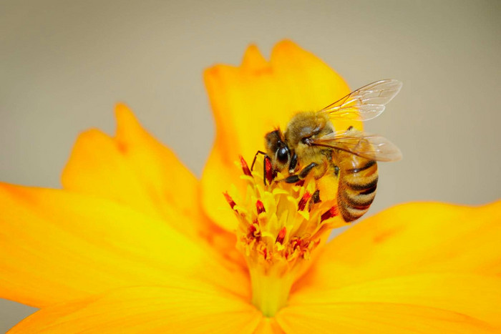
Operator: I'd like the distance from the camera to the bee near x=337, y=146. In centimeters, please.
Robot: 7.7 cm
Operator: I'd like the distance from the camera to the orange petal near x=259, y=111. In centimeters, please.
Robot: 9.1 cm
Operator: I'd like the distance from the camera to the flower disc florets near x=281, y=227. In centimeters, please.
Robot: 7.9 cm
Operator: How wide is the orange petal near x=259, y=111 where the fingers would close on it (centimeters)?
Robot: 1.5 cm
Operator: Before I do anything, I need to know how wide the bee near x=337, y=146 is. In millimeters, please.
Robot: 9 mm
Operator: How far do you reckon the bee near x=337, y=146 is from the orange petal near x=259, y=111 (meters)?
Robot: 0.016 m
